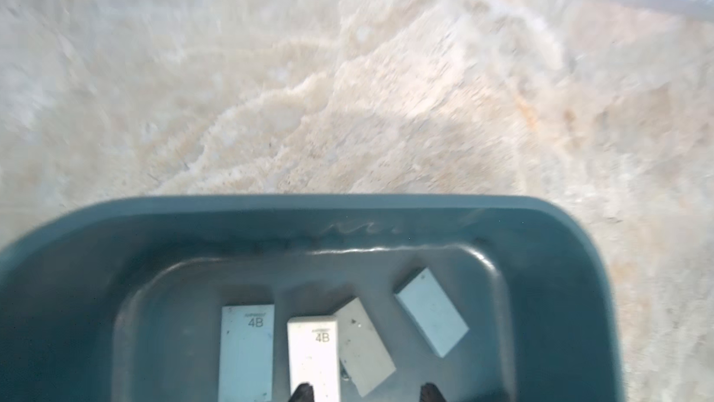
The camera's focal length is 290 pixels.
Suppose a bug flipped the camera feed horizontally. Would the pale blue eraser at pixel (247,356) then show up to the right or left of the grey eraser at pixel (364,348)?
right

If a finger tracing straight across the picture must touch the pale blue eraser at pixel (247,356) before the grey eraser at pixel (364,348), does it start from the left or right?
left

